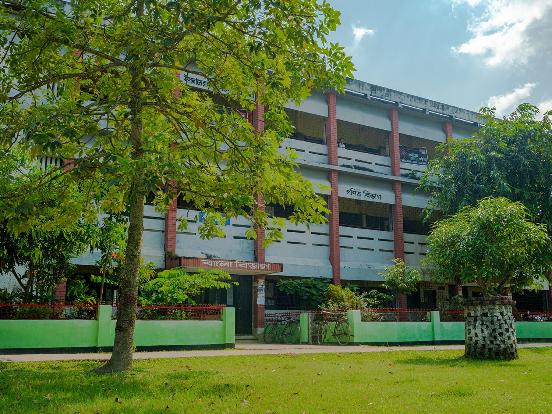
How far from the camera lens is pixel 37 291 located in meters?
13.6

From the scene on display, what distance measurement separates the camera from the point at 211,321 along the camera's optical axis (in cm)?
1401

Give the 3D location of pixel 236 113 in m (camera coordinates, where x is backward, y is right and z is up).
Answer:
(-9.72, -0.76, 1.81)

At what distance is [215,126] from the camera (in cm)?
924

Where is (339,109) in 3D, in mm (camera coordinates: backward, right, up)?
(-24781, 3160, 4817)

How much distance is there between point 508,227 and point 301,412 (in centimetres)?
845

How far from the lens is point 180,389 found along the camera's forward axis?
694 cm

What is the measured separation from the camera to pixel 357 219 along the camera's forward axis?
85.5 ft

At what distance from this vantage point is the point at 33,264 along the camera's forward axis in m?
13.1

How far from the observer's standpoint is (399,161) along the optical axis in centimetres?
2589

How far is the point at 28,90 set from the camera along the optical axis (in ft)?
27.1

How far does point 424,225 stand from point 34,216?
23394 mm

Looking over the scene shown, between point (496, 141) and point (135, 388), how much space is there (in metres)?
20.5

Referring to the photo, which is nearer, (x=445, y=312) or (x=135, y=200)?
(x=135, y=200)

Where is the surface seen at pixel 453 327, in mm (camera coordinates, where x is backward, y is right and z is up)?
(-18266, 6490, -4410)

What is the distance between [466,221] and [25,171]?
13.6 metres

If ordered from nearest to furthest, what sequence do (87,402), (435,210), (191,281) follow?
(87,402), (191,281), (435,210)

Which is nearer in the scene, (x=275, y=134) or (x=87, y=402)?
(x=87, y=402)

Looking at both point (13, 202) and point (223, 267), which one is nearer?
point (13, 202)

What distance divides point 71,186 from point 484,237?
32.3 feet

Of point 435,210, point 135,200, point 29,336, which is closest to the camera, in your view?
point 135,200

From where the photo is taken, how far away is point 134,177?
314 inches

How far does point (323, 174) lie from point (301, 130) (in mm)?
2780
